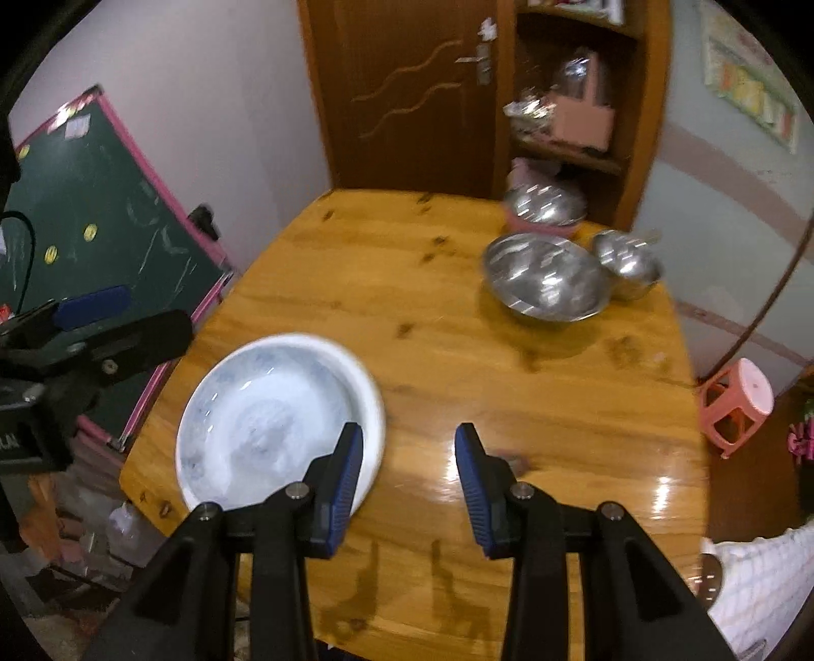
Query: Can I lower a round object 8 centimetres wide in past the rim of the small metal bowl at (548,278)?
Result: yes
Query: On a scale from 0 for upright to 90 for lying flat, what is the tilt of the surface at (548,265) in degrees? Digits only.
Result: 47
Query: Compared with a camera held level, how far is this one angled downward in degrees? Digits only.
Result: 50
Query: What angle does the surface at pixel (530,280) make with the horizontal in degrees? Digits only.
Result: 27
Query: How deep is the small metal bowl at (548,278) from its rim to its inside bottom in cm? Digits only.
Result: 4
